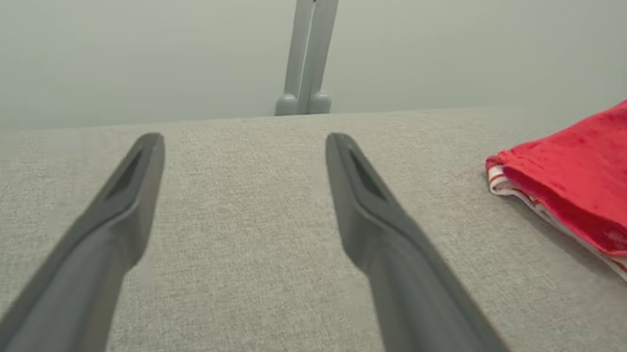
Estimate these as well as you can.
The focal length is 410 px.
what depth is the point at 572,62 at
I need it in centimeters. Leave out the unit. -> 98.5
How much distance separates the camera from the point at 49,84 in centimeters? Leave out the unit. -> 55.4
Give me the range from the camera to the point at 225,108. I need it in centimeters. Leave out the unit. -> 71.1
